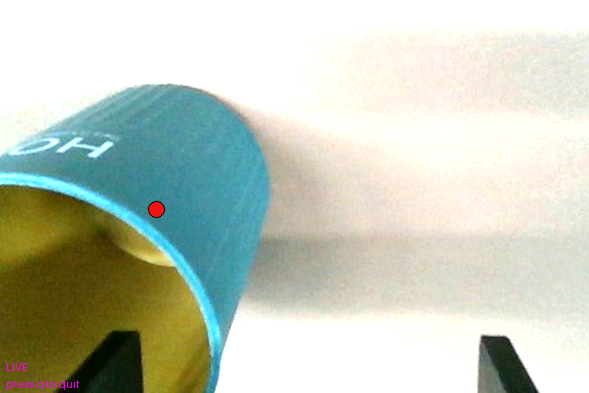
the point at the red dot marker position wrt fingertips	left by 0.034 meters; up by 0.047 meters; back by 0.030 meters
